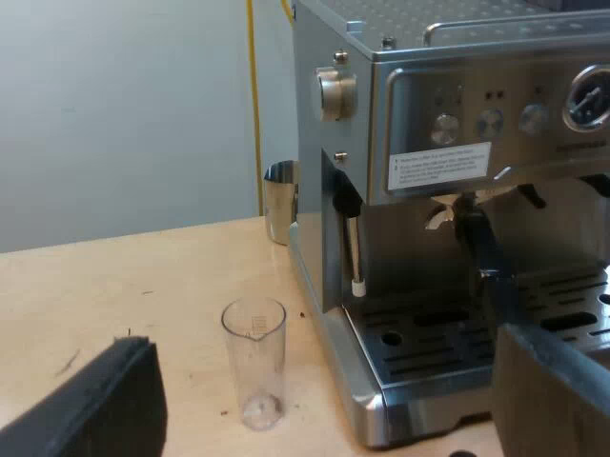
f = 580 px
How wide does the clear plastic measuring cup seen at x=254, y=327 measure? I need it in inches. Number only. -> 1.7
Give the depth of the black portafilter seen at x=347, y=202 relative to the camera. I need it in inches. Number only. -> 19.1
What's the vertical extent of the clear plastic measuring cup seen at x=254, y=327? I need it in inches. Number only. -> 4.4
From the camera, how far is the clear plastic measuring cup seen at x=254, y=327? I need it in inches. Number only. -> 19.1
